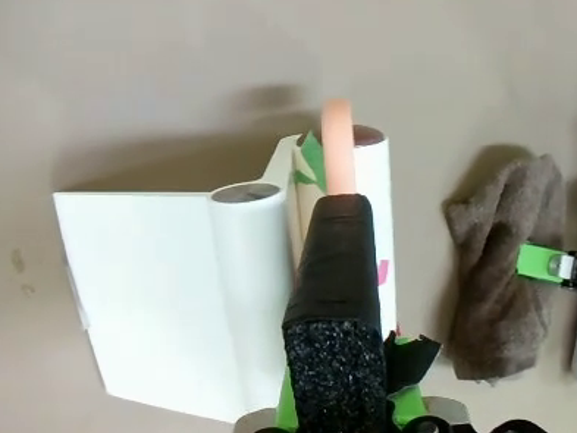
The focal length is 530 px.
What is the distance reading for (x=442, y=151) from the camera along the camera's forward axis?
32.8cm

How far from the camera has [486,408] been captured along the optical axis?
43.9 cm

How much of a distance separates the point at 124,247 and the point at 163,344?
0.044m

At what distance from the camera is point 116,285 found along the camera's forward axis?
0.713 feet

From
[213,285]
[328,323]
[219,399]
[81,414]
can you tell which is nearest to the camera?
[328,323]

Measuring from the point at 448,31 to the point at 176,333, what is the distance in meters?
0.237

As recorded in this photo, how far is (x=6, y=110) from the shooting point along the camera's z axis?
0.647ft

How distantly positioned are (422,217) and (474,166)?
58mm

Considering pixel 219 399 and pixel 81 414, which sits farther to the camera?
pixel 81 414

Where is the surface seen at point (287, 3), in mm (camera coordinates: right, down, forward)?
(-3, -105, 249)

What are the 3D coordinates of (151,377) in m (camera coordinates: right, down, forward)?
(-0.063, 0.072, 0.229)

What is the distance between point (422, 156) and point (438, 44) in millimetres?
70

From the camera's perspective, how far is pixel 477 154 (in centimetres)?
34.6

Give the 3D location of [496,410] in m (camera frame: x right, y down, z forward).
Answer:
(0.194, 0.183, 0.450)

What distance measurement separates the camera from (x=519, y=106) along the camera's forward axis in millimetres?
358

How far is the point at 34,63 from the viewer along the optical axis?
0.651 feet

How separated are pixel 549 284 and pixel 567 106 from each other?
0.155 meters

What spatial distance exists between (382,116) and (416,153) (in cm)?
3.7

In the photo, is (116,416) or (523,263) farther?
(523,263)

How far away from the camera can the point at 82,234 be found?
0.216 meters

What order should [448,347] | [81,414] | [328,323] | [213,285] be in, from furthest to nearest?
[448,347]
[81,414]
[213,285]
[328,323]

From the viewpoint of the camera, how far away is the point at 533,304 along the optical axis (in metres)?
0.346

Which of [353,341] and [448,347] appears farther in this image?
[448,347]
